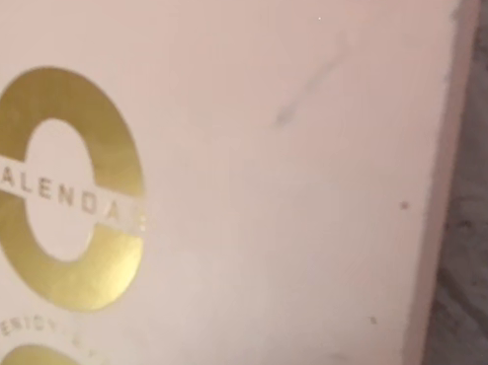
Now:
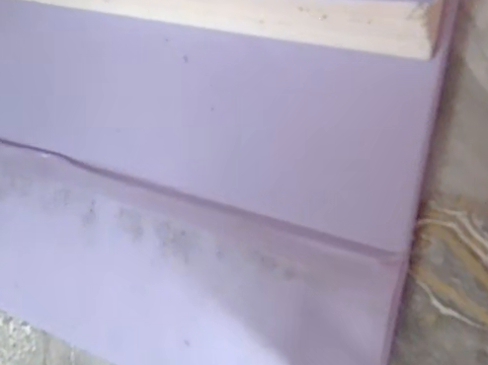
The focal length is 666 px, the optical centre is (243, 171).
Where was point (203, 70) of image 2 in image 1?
out of view
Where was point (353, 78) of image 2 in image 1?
out of view
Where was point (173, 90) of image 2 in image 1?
out of view
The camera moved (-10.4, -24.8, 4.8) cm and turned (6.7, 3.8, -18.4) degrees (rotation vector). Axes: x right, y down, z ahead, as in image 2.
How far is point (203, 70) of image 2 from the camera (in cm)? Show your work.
Match in image 1: out of view, so can't triangulate
Estimated depth ≈ 14.3 cm
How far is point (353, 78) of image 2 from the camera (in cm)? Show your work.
Match in image 1: out of view, so can't triangulate
Estimated depth ≈ 12.6 cm
